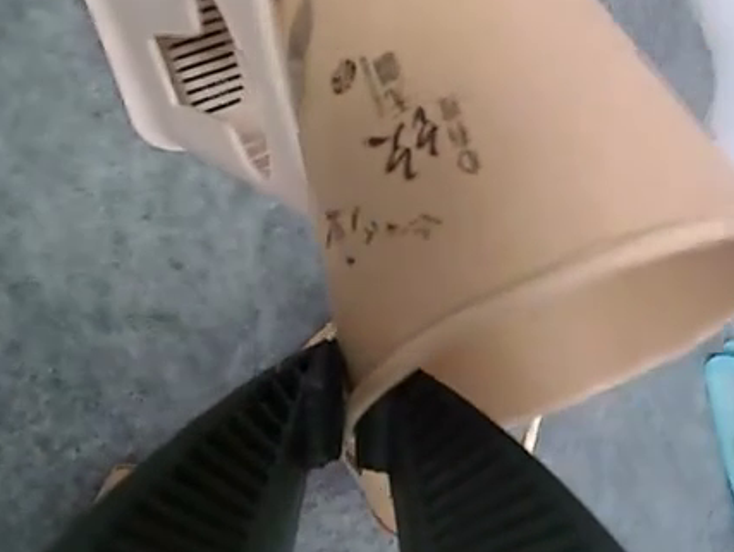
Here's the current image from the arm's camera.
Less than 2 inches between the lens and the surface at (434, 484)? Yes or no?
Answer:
no
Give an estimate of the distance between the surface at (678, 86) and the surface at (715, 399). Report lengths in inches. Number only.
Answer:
10
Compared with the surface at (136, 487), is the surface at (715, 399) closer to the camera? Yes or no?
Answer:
no
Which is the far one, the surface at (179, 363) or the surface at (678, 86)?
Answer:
surface at (678, 86)
